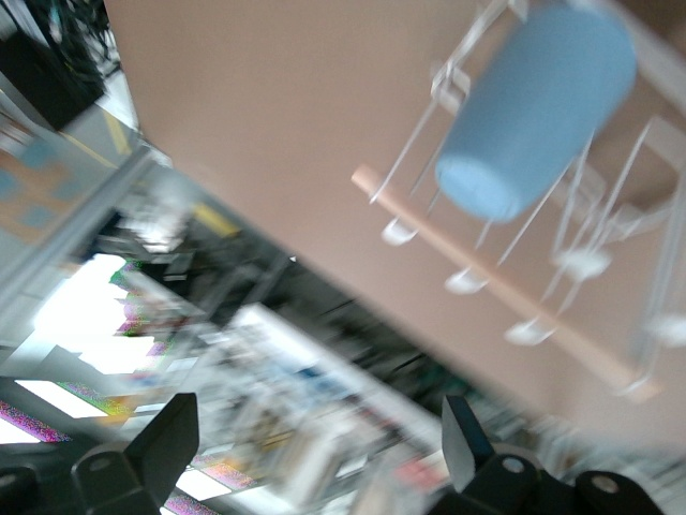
Q: i need the depth for pixel (169, 490)
(in centimeters) Tell me briefly.
A: Around 12.7cm.
Q: i need the depth for pixel (486, 62)
(in centimeters) Tell me briefly.
A: Around 33.7cm.
Q: i need the depth for pixel (316, 215)
(in centimeters) Tell me briefly.
A: Around 72.4cm.
Q: i need the depth for pixel (456, 253)
(in centimeters) Tell me briefly.
A: Around 25.7cm.
Q: i need the depth for pixel (646, 49)
(in centimeters) Tell me briefly.
A: Around 27.3cm.
Q: i need the depth for pixel (464, 422)
(in centimeters) Tell me briefly.
A: Around 12.8cm.
Q: For this image, determine the depth of pixel (55, 52). (in centimeters) Tell me briefly.
A: The camera is 64.2cm from pixel (55, 52).
Q: Measure how far pixel (646, 49) and pixel (486, 62) are from each other. (in centimeters) Tell me briefly.
A: It's about 10.8cm.
